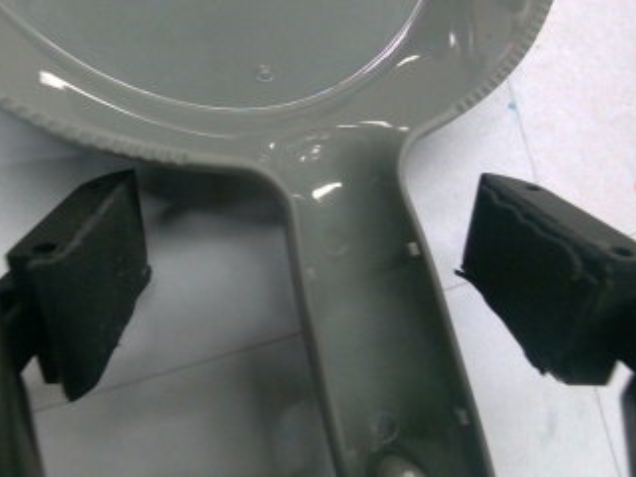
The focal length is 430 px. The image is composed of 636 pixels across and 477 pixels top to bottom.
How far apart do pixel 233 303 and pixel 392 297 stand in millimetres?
42

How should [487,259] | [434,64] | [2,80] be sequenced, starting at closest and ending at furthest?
[2,80] → [487,259] → [434,64]

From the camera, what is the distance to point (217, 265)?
11.1 cm

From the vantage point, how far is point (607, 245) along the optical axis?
0.244 ft

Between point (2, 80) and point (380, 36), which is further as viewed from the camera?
point (380, 36)

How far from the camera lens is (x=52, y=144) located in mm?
102

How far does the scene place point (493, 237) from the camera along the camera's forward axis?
0.095 meters

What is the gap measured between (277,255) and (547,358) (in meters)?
0.065

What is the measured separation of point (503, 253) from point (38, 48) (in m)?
0.111

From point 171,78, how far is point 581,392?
150 millimetres

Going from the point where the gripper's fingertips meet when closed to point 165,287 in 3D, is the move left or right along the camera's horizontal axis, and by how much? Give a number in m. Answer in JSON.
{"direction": "left", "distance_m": 0.034}

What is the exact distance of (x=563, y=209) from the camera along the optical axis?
8.7cm

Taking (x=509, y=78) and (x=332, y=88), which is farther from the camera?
(x=509, y=78)

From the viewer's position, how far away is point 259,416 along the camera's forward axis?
110 mm

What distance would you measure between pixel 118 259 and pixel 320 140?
0.177 feet

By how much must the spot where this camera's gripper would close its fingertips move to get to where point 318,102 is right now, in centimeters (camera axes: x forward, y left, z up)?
(0.7, -0.5, 3.2)

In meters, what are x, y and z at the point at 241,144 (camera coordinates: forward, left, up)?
(0.101, 0.018, 0.022)

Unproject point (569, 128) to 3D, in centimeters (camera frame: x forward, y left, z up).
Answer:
(14.8, -8.2, 3.6)

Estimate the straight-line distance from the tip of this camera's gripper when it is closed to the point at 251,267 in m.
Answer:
0.019

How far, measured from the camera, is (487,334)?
13.1cm

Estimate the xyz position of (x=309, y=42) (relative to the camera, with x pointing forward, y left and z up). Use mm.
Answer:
(117, 3, 53)

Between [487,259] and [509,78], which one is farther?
[509,78]

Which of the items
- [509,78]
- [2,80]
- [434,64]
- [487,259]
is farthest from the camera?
[509,78]

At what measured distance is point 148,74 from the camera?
103 millimetres

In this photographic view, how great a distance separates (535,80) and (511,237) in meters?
0.082

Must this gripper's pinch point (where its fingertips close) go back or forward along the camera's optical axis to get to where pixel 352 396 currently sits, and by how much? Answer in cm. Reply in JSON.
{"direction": "back", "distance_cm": 2.1}

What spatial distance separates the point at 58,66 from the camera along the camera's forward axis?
9.1 centimetres
